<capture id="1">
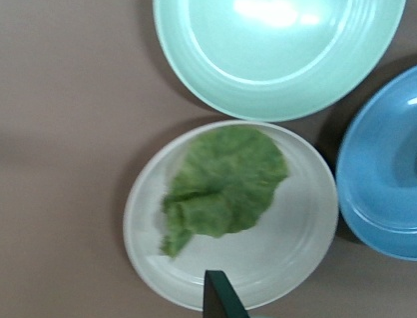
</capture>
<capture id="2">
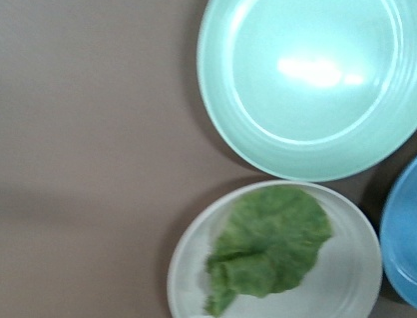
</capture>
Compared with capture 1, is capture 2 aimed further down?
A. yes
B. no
B
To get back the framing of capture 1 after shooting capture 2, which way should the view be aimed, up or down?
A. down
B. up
A
